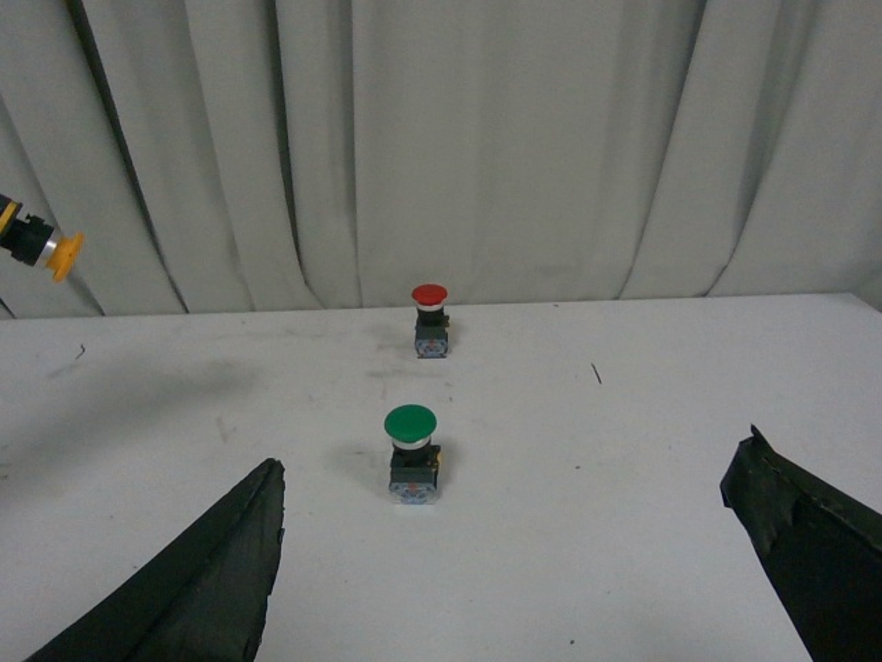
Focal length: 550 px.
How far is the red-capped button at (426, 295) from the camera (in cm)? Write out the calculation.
True size ≈ 3.6 cm
Edges: (412, 295), (447, 295)
Apparent size = 447 - 412 = 35 px
Distance from the camera = focal length * true size / apparent size = 550 * 3.6 / 35 = 56.6 cm
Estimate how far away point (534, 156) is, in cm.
58.7
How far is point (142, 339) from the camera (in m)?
0.658
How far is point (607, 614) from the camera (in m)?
0.351
